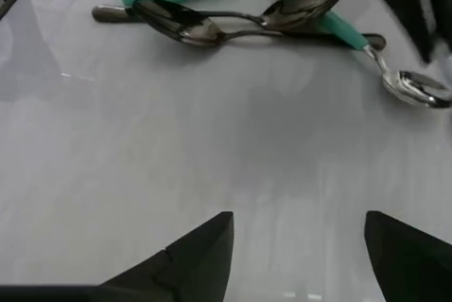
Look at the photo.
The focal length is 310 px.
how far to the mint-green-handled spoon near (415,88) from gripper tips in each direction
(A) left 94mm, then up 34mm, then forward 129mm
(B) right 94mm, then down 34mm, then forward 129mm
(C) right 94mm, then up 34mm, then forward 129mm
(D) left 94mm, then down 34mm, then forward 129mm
(C)

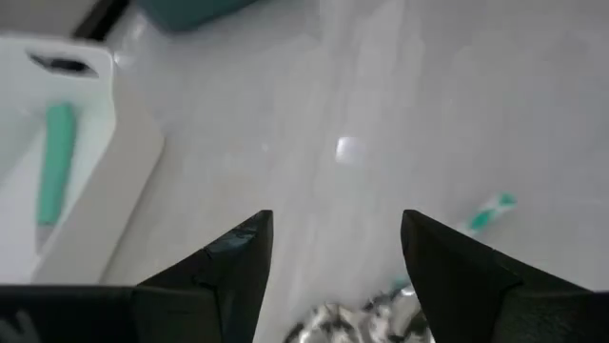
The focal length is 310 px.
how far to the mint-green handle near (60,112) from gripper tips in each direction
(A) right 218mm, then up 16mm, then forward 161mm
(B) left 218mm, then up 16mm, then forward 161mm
(B)

